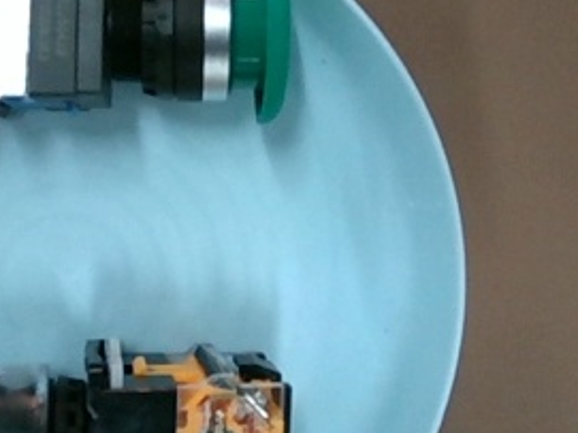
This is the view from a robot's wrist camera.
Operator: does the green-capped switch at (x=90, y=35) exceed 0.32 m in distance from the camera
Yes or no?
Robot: no
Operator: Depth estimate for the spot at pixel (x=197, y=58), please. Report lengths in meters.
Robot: 0.171 m
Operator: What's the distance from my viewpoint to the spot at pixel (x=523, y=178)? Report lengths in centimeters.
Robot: 21.7 cm
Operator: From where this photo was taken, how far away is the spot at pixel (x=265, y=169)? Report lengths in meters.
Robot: 0.201 m
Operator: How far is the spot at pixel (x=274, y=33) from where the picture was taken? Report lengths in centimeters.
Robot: 17.0 cm
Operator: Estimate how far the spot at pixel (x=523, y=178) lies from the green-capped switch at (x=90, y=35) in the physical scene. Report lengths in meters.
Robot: 0.117 m
